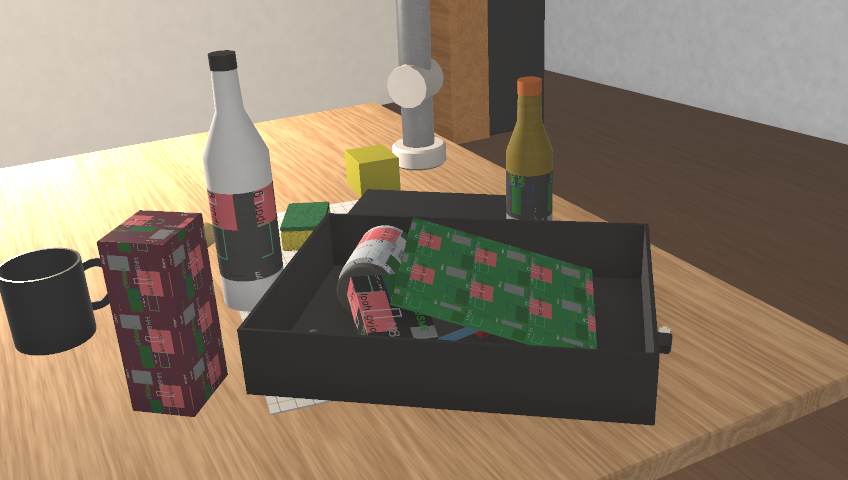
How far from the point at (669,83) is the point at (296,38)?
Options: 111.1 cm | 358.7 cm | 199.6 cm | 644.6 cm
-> 199.6 cm
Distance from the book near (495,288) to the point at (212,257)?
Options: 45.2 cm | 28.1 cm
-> 45.2 cm
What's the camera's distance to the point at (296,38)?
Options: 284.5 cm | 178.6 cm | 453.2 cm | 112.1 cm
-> 453.2 cm
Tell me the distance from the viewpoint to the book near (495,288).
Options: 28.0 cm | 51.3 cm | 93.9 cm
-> 93.9 cm
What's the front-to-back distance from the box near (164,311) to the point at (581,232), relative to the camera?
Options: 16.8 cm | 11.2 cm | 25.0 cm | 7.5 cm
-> 25.0 cm
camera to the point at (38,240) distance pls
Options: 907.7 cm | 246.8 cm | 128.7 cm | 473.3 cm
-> 128.7 cm
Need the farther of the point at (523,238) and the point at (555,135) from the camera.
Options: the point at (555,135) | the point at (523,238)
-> the point at (555,135)
